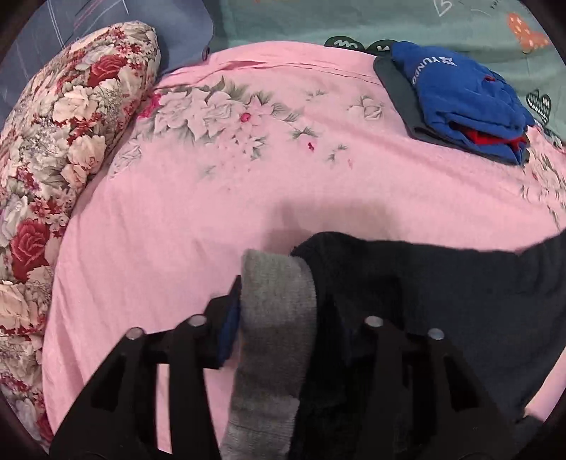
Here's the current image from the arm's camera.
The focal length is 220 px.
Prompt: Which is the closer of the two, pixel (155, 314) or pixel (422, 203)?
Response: Pixel (155, 314)

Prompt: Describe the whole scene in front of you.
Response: A dark garment with a grey section is bunched up between two black gripper fingers over a pink floral sheet. A folded blue cloth with a bit of red showing rests on a dark folded cloth at the upper right. Red and cream floral fabric runs down the left side, and a green patterned fabric is at the top.

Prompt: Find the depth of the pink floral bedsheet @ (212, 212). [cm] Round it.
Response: Approximately 17 cm

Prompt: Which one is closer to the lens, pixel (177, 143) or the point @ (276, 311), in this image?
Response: The point @ (276, 311)

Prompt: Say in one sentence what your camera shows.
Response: Two black gripper fingers are at a dark and grey garment on a pink floral sheet, with folded clothes behind it.

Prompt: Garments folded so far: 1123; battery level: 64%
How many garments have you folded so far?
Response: 1123 garments

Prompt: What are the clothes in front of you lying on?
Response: A pink floral sheet

